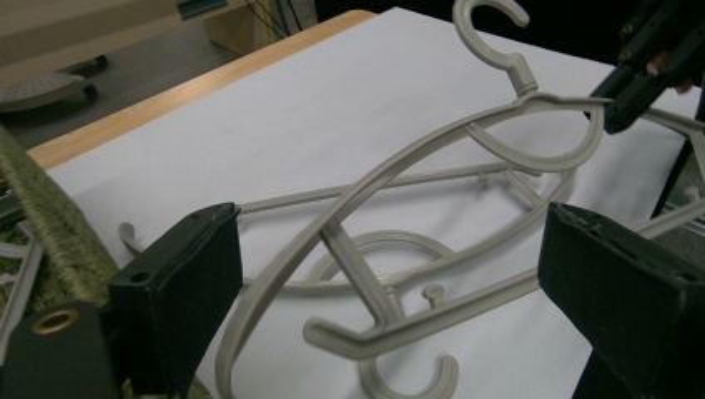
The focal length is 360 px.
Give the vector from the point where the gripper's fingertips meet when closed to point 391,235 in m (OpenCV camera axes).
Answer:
(0.022, 0.022, 0.188)

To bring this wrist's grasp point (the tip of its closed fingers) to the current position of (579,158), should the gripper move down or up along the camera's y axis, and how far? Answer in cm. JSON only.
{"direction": "up", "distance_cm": 3.5}

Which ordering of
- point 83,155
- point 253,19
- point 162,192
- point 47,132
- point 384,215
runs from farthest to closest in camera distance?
point 253,19 > point 47,132 > point 83,155 > point 162,192 > point 384,215

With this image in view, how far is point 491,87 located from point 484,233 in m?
0.255

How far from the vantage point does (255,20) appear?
1.716 meters

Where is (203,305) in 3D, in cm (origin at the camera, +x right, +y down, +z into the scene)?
(-3.2, 2.3, 7.8)

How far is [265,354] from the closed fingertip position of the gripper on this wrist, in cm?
17.9

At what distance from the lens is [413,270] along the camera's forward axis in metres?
0.281

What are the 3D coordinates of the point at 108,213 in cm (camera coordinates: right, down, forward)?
(-23.1, 1.3, 33.9)

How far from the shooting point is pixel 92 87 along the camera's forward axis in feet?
5.449

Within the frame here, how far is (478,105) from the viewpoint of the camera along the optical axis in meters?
0.450

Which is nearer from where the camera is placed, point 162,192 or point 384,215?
point 384,215

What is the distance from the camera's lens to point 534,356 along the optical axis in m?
0.240

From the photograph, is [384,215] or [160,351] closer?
[160,351]

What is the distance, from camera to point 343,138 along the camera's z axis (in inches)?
16.15

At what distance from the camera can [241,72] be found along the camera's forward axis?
0.560 meters

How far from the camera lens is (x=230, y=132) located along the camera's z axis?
1.396 feet

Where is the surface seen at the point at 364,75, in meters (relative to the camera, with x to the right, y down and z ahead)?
(0.017, -0.176, 0.512)

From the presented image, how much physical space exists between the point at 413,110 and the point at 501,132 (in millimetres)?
107

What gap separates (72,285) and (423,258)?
0.750 feet

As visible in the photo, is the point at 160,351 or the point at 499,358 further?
the point at 499,358

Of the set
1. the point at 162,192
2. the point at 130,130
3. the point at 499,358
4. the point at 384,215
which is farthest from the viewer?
the point at 130,130

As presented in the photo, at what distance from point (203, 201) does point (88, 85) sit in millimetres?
1773

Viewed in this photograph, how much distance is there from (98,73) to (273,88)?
6.065ft

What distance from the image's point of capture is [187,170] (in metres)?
0.380

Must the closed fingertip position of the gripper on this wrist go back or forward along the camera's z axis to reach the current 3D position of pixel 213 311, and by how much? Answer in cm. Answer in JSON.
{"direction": "back", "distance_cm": 3.1}

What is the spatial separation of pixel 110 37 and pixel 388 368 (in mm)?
1525
